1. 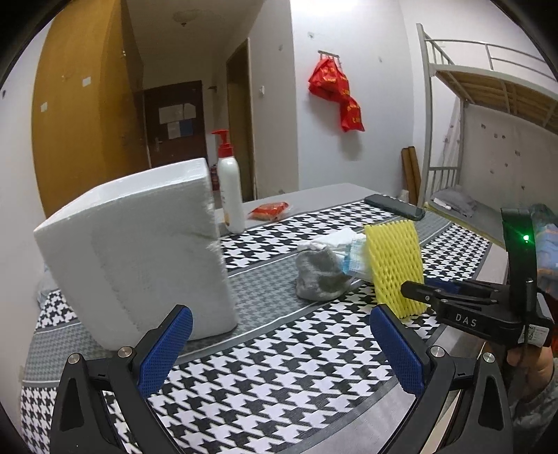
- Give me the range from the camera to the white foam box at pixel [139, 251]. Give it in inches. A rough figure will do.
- 5 inches.
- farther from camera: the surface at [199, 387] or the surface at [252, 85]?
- The surface at [252, 85].
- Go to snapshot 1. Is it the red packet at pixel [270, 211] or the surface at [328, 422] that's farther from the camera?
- The red packet at pixel [270, 211].
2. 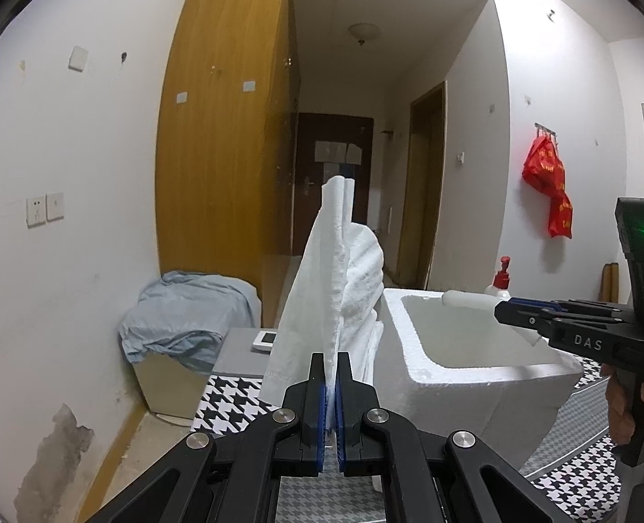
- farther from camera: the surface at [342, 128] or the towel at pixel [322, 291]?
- The surface at [342, 128].
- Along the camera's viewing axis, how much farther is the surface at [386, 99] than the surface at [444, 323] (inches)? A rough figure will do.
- 122 inches.
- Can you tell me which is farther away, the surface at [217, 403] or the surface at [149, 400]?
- The surface at [149, 400].
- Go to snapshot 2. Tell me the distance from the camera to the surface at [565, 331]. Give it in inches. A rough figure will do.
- 5 inches.
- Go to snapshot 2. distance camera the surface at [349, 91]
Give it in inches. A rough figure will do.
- 134 inches.
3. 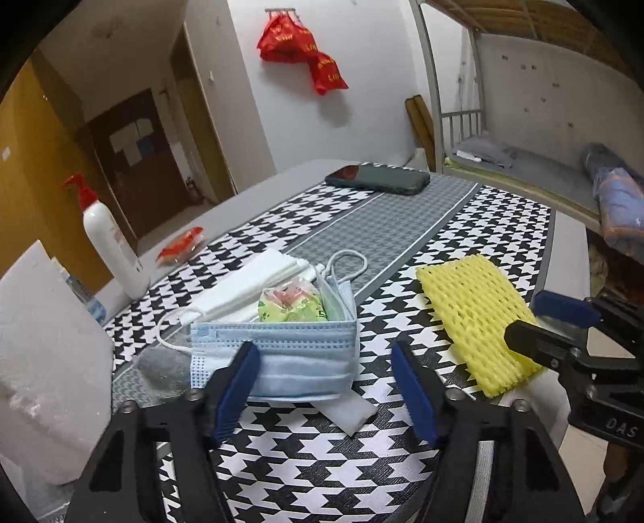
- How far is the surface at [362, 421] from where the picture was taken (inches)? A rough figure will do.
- 5 inches.
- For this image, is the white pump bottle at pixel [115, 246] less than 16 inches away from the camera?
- Yes.
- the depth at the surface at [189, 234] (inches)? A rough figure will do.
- 13 inches.
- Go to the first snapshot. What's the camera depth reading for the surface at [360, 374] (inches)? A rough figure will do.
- 6 inches.
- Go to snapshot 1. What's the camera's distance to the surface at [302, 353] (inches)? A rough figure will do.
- 7 inches.
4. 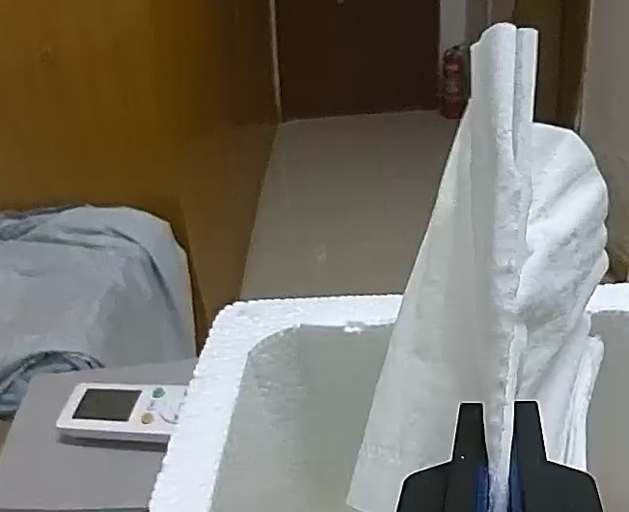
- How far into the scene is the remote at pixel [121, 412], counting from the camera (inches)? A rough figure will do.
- 16 inches.
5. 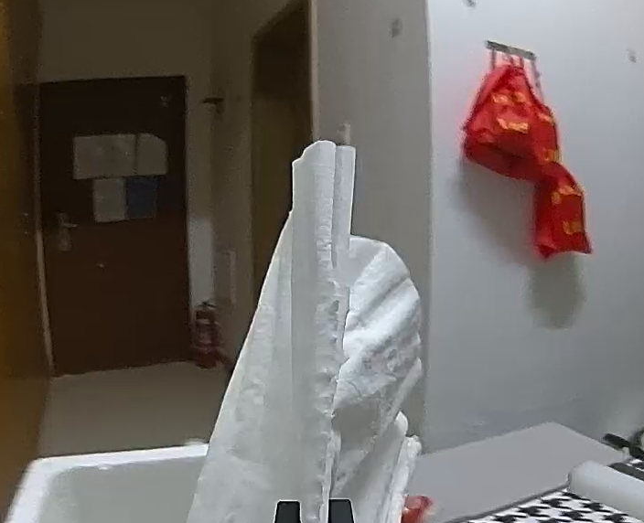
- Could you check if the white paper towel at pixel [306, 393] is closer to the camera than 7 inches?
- Yes.
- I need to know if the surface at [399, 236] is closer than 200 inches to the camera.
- Yes.
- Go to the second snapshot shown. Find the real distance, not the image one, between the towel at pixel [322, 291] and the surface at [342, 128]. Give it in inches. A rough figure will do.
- 155 inches.
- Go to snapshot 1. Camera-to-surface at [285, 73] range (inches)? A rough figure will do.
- 47 inches.
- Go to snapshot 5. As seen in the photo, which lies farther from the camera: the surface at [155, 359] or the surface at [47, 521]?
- The surface at [155, 359].
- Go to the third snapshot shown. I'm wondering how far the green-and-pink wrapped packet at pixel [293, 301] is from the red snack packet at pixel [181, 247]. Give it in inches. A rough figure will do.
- 9 inches.
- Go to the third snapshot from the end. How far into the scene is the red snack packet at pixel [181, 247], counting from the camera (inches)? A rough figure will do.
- 12 inches.
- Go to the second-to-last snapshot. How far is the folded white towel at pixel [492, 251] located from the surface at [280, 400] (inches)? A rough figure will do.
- 5 inches.
